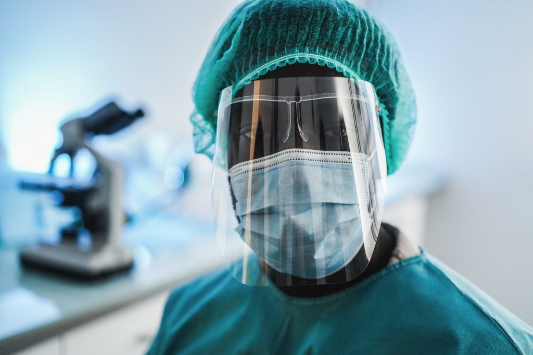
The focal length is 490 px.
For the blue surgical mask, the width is 152mm.
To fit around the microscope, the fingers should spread 195mm.
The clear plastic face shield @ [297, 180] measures 229mm across.
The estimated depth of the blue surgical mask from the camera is 529mm.
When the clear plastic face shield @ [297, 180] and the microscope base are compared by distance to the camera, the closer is the clear plastic face shield.
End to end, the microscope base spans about 206mm.
